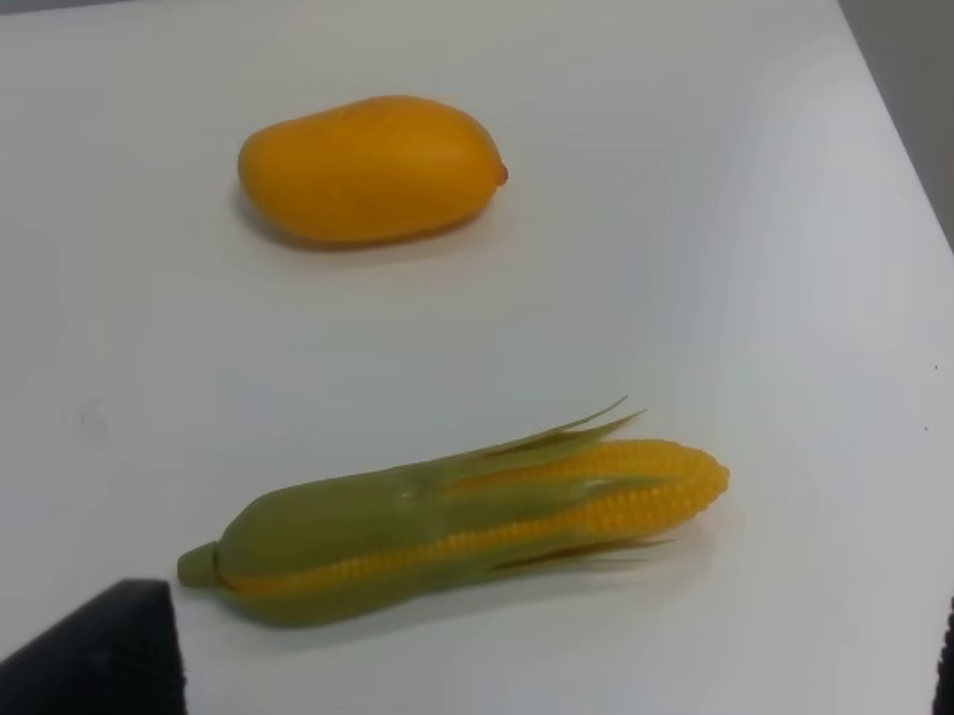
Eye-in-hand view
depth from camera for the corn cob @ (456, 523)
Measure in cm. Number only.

36.4

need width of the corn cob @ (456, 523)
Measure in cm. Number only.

4.7

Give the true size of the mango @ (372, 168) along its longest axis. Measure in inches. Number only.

4.6

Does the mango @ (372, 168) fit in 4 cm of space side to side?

No.

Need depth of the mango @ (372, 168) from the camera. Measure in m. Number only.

0.446

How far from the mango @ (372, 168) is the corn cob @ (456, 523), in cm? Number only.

17.3

